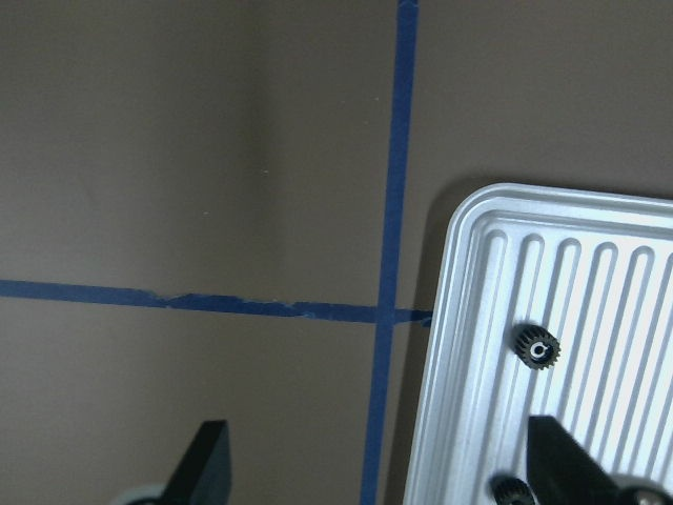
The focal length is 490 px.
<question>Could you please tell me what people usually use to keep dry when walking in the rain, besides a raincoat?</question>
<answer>An umbrella</answer>
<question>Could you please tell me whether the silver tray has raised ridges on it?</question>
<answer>Yes, it does</answer>
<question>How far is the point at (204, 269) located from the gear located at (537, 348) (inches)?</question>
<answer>7.5</answer>
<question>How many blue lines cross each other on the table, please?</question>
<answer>Two lines</answer>
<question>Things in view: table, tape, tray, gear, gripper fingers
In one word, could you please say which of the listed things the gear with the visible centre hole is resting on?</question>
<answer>Tray</answer>
